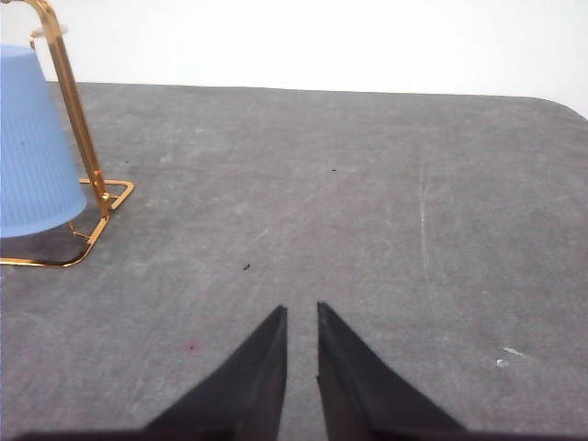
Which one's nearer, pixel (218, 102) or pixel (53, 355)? Between pixel (53, 355) and pixel (218, 102), the nearer to the camera turns out to be pixel (53, 355).
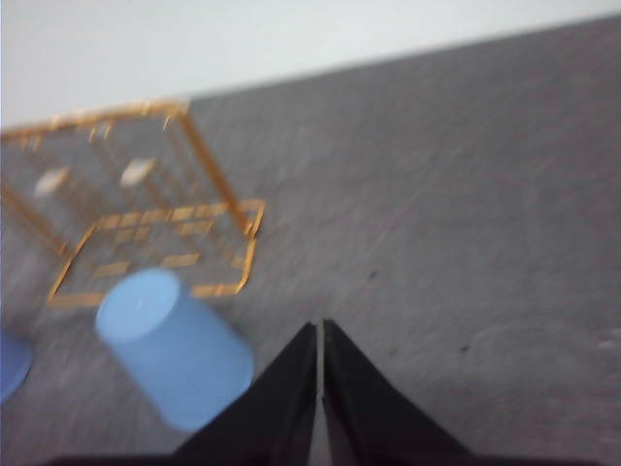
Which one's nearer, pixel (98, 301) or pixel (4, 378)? Between pixel (4, 378) and pixel (98, 301), the nearer to the camera turns out to be pixel (4, 378).
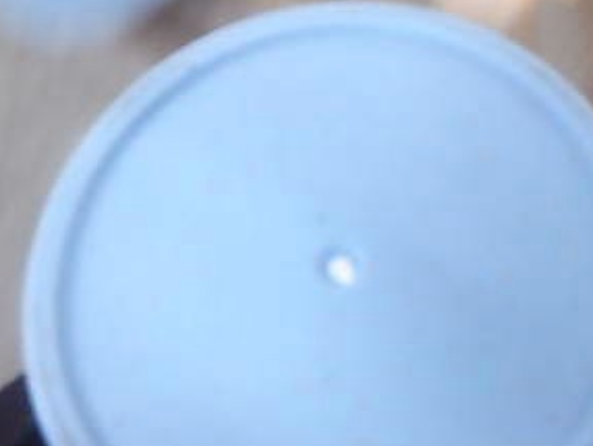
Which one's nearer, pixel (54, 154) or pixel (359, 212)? Between pixel (359, 212) and pixel (54, 154), the nearer to the camera turns out to be pixel (359, 212).
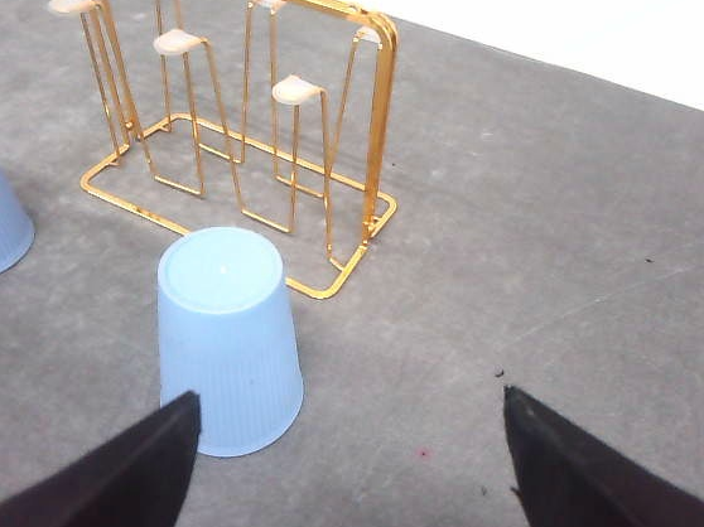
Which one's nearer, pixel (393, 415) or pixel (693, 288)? Between pixel (693, 288) and pixel (393, 415), the nearer to the camera turns out to be pixel (393, 415).
